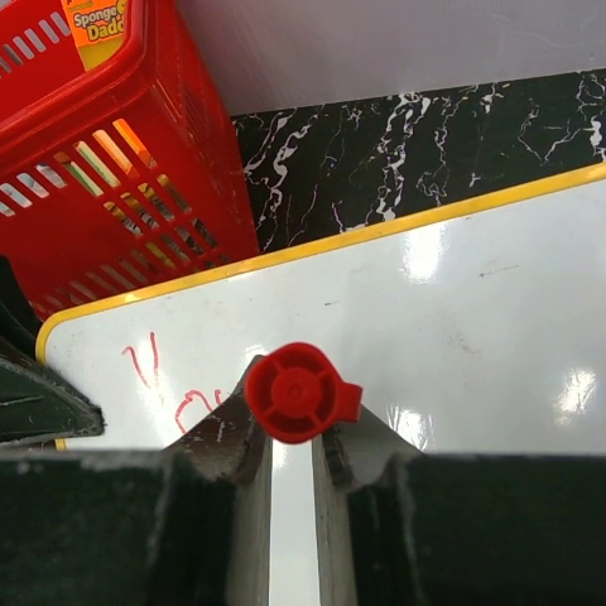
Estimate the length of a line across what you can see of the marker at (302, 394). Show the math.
True span ~ 1.6 cm
Endpoints: (266, 431), (332, 365)
Span in the image = sqrt((332 - 266)**2 + (431 - 365)**2) = 93 px
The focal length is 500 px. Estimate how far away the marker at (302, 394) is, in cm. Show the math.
Depth = focal length * true span / span in the image = 500 * 1.6 / 93 = 8.6 cm
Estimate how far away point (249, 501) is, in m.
0.066
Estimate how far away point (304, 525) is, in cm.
22.1
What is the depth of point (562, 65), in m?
0.458
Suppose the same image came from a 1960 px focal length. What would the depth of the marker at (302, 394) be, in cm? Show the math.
Depth = focal length * true span / span in the image = 1960 * 1.6 / 93 = 33.7 cm
